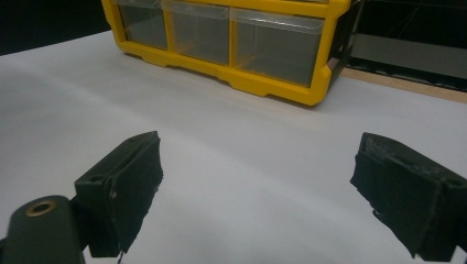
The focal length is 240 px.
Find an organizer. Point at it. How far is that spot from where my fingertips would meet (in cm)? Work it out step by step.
Where the fingertips would meet: pixel (252, 145), depth: about 11.2 cm
Organizer: pixel (260, 43), depth: about 30.2 cm
Ahead = object depth - fingertip depth = 30.2 - 11.2 = 19.0 cm
Right of the fingertips: about 2.6 cm
Down from the fingertips: about -11.8 cm
Total distance = sqrt(ahead^2 + right^2 + down^2) = sqrt(19.0^2 + 2.6^2 + (-11.8)^2) = 22.5 cm
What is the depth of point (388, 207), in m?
0.078
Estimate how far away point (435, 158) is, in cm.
23.2
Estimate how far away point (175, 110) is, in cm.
30.0
